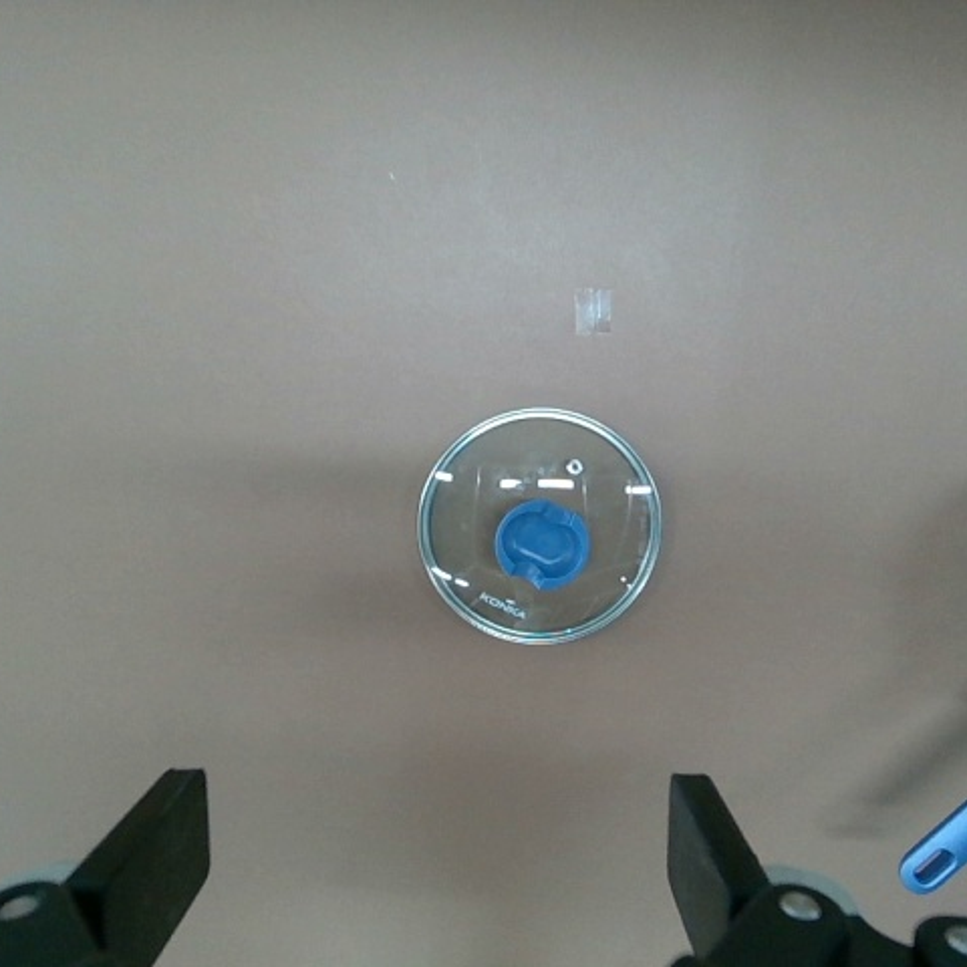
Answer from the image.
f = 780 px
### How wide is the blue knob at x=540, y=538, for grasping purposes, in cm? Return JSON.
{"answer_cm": 6.2}

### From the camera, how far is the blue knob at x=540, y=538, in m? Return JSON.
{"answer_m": 0.508}

